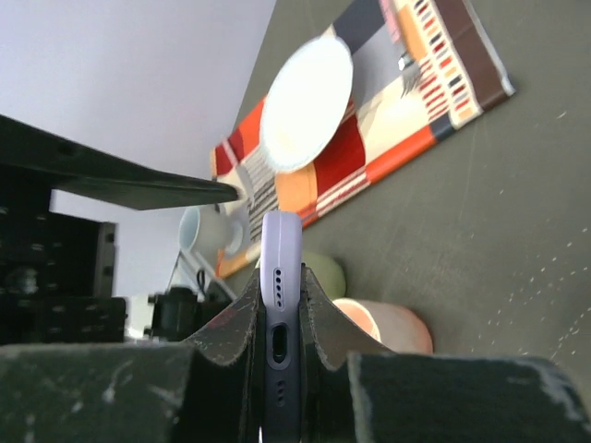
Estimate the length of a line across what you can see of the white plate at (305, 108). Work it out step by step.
True size ≈ 20.7 cm
Edge pixels: (277, 170), (334, 36)
Apparent size = √((334 − 277)² + (170 − 36)²) = 146 px
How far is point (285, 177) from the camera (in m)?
0.592
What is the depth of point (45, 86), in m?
0.645
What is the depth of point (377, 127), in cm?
46.2
